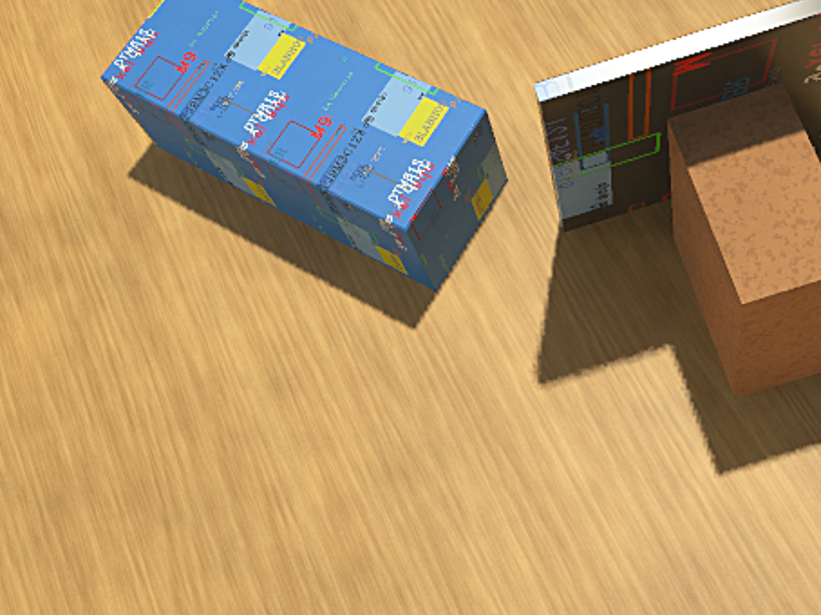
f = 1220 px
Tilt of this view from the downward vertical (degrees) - 25°
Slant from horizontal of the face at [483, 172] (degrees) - 90°
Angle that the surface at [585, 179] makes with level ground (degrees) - 80°
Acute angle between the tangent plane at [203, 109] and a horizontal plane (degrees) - 0°
